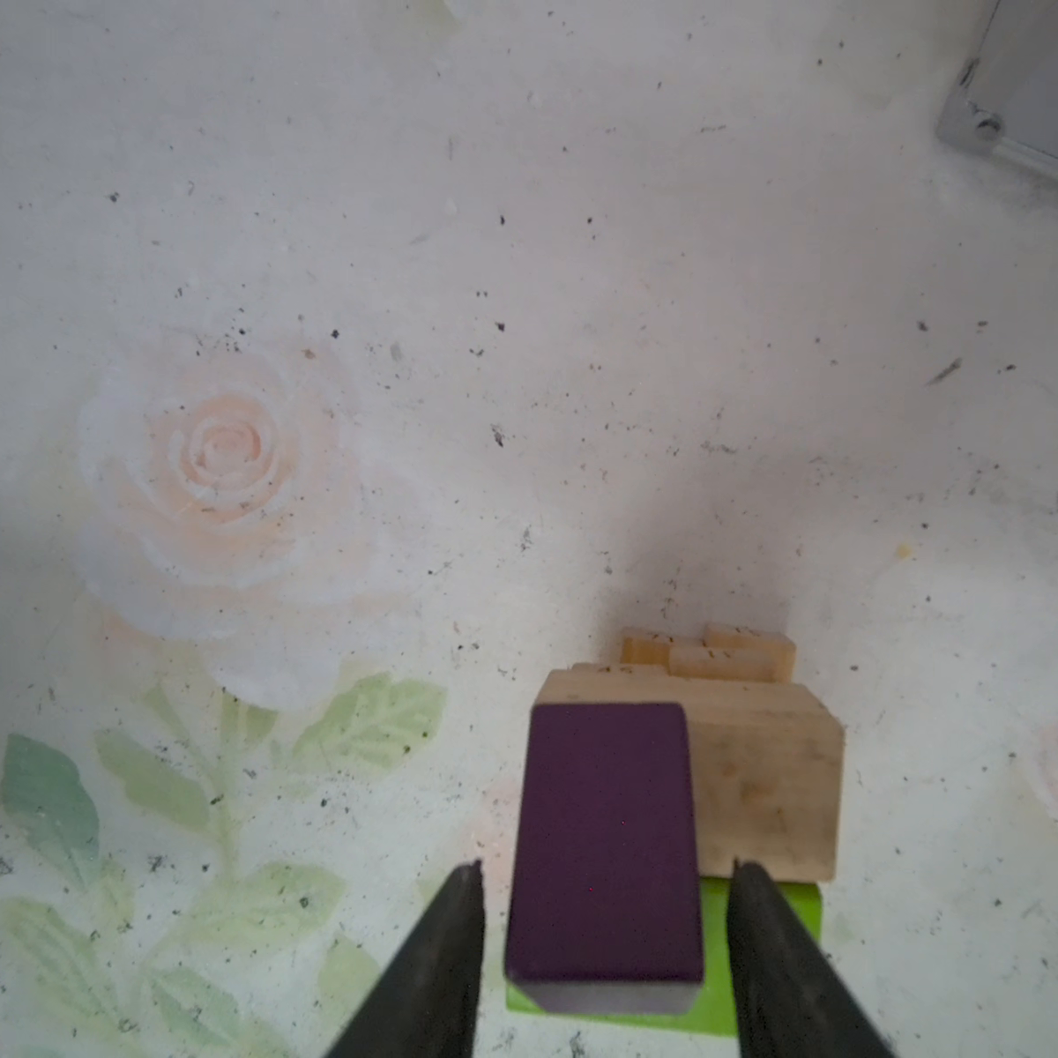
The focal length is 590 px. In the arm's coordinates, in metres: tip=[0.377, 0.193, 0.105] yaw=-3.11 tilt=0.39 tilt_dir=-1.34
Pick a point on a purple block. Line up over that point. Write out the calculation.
Purple block: pixel (601, 935)
Where the gripper would land: (600, 899)
Gap right in the image ≈ 0.001 m
Gap up in the image ≈ -0.001 m
Image right, in the arm's axes = (cos(yaw), sin(yaw)) = (cos(-3.11), sin(-3.11)) = (-1.000, -0.032)
Image up, in the arm's axes = (-sin(yaw), cos(yaw)) = (0.032, -1.000)
Move = gap right × image right + gap up × image up = 0.001 × (-1.000, -0.032) + (-0.001) × (0.032, -1.000) = (-0.001, 0.001) m
Goal = tip + move = (0.377, 0.193) + (-0.001, 0.001) = (0.376, 0.194) m
Length of the move = √((-0.001)² + 0.001²) = 0.001 m
Lined up before the move (within 0.02 m)? 0.001 < 0.02, so yes
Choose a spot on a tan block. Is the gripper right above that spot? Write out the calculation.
Tan block: pixel (766, 740)
Where the gripper would land: (600, 899)
Gap right in the image ≈ 0.031 m
Gap up in the image ≈ 0.017 m
Image right, in the arm's axes = (cos(yaw), sin(yaw)) = (cos(-3.11), sin(-3.11)) = (-1.000, -0.032)
Image up, in the arm's axes = (-sin(yaw), cos(yaw)) = (0.032, -1.000)
Move = gap right × image right + gap up × image up = 0.031 × (-1.000, -0.032) + 0.017 × (0.032, -1.000) = (-0.030, -0.018) m
Goal = tip + move = (0.377, 0.193) + (-0.030, -0.018) = (0.347, 0.175) m
Length of the move = √((-0.030)² + (-0.018)²) = 0.035 m
Lined up (within 0.02 m)? 0.035 ≥ 0.02, so no
